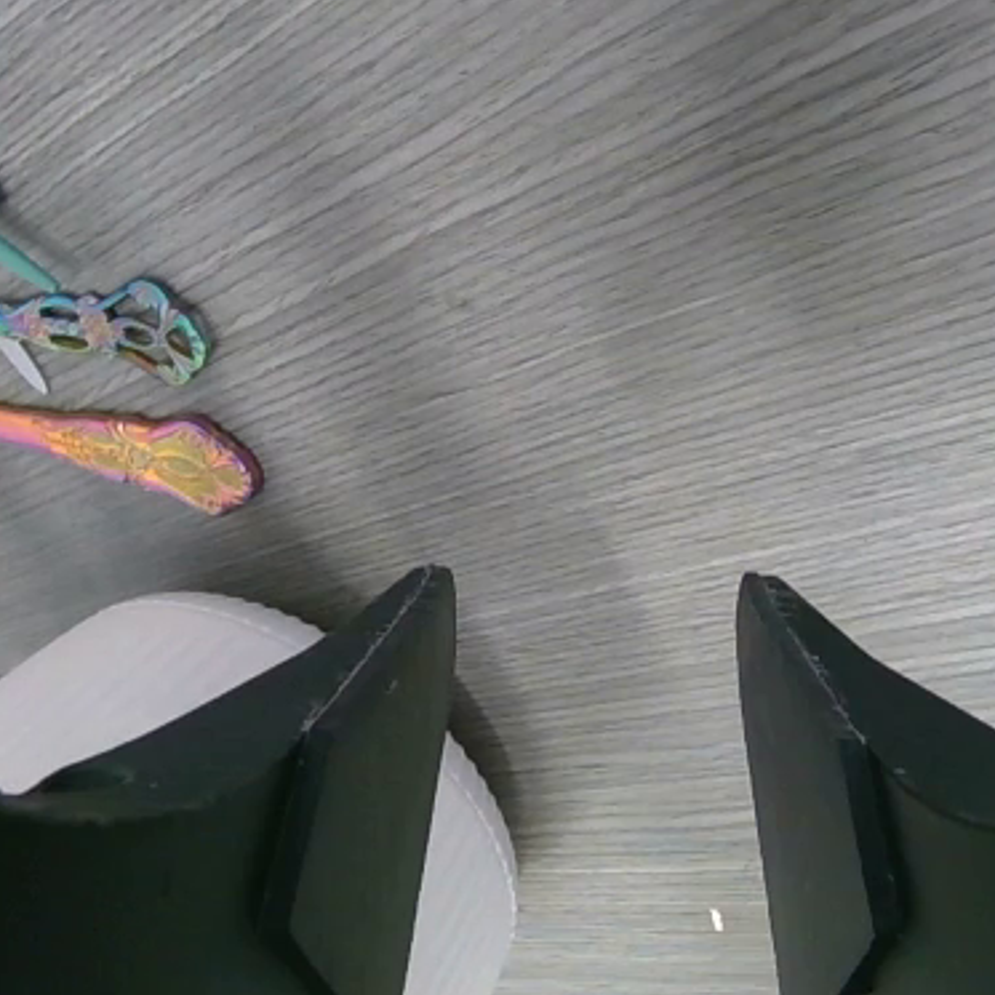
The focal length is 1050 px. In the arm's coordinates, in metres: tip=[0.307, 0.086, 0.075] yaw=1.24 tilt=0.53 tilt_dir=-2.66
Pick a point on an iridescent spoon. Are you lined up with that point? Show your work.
Iridescent spoon: pixel (134, 324)
Going straight down, the gripper lands at: (720, 413)
Offset right in the image ≈ -0.137 m
Offset up in the image ≈ -0.002 m
Image right, in the arm's axes = (cos(yaw), sin(yaw)) = (cos(1.24), sin(1.24)) = (0.325, 0.946)
Image up, in the arm's axes = (-sin(yaw), cos(yaw)) = (-0.946, 0.325)
Move = offset right · image right + offset up · image up = -0.137 · (0.325, 0.946) + (-0.002) · (-0.946, 0.325) = (-0.043, -0.130) m
Target = tip + move = (0.307, 0.086) + (-0.043, -0.130) = (0.264, -0.044) m
Length of the move = √((-0.043)² + (-0.130)²) = 0.137 m
Lined up (within 0.02 m)? 0.137 ≥ 0.02, so no
